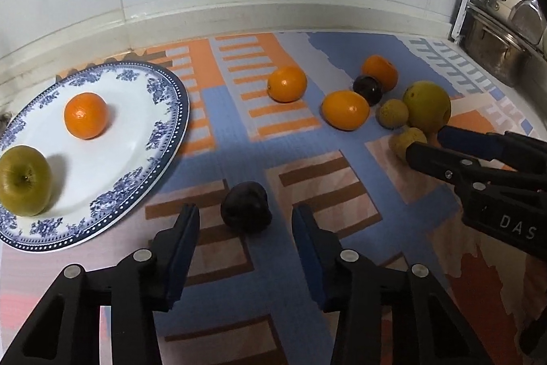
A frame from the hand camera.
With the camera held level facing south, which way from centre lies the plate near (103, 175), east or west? east
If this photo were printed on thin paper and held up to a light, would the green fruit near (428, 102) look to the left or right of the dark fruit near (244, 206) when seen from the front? right
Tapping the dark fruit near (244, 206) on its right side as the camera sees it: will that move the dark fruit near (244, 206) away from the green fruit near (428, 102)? yes
